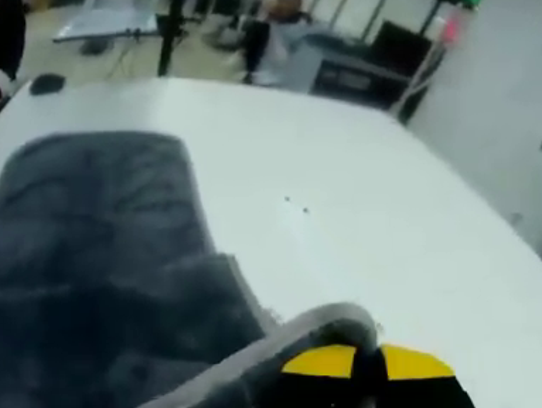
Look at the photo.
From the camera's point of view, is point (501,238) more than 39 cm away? yes
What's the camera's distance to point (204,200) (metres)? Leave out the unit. 0.406
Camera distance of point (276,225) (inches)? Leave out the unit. 15.9
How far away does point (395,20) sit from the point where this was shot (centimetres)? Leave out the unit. 333.8
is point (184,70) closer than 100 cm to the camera no
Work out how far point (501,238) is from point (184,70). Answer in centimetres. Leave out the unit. 333.4
